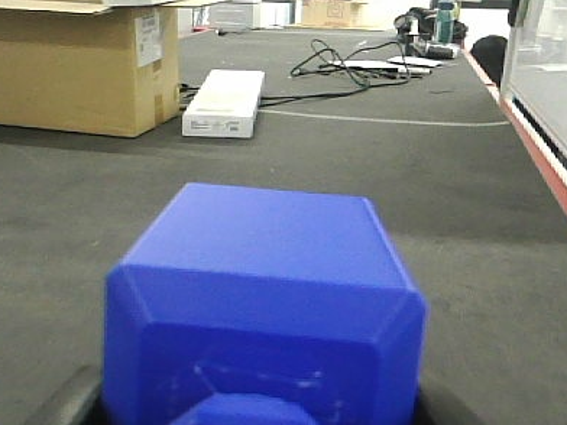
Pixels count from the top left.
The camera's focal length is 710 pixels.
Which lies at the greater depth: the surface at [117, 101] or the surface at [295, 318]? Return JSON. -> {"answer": "surface at [117, 101]"}
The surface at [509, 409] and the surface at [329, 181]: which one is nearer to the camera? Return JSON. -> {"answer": "surface at [509, 409]"}
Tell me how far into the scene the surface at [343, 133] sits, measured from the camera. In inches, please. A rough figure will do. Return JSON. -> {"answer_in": 59}
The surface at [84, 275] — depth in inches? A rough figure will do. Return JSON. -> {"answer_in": 31}
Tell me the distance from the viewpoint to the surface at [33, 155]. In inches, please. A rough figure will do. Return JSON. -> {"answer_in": 49}
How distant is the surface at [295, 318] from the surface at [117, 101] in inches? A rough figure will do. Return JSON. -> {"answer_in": 52}
